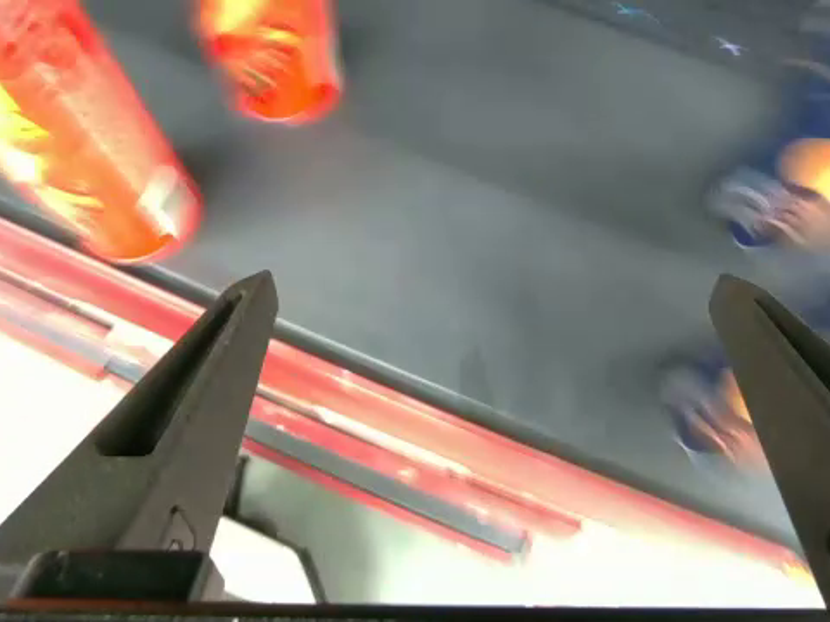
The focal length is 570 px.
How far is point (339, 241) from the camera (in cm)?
31.3
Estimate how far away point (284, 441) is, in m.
0.304
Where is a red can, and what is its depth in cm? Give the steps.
Position in the image: (270, 40)
Endpoints: (218, 62), (338, 62)
Apparent size = 338 - 218 = 120 px
Actual size: about 6.8 cm
Distance from the camera = focal length * actual size / apparent size = 570 * 6.8 / 120 = 32.3 cm
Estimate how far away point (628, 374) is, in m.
0.295
